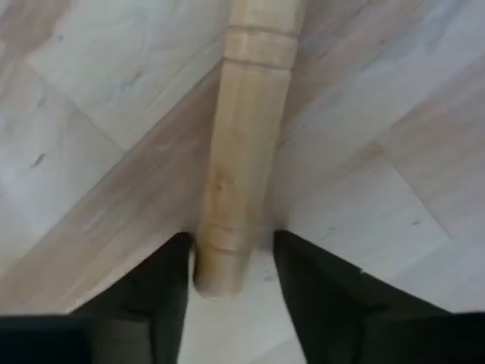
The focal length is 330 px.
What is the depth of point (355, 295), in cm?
6.3
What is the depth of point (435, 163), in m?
0.086
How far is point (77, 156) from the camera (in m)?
0.092
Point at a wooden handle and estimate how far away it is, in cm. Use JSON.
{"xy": [263, 31], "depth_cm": 6.5}
